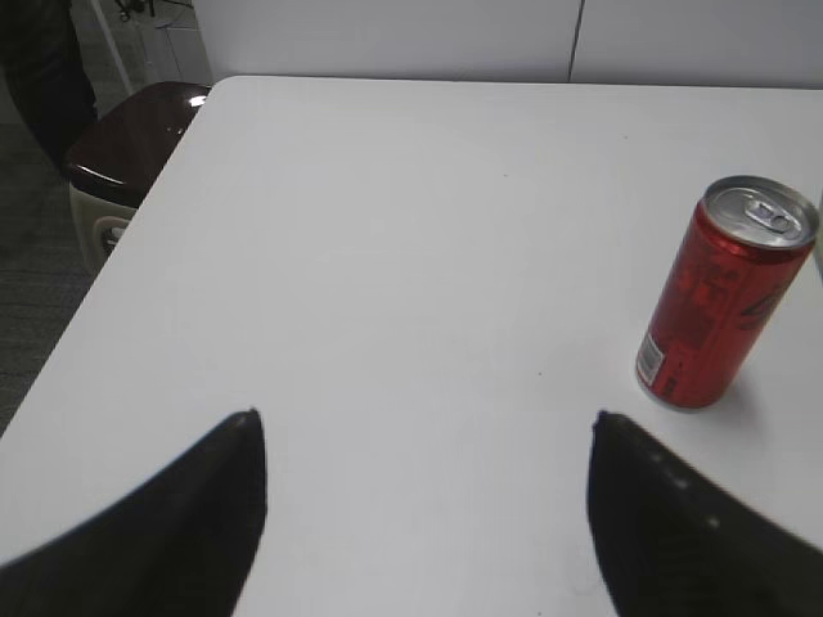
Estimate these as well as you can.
Would the gripper have to move left or right to meet the red can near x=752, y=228?
Answer: right
Along the direction of approach, how far does the red can lie ahead of the tips? (Unit: inches) Round it.
Answer: 8
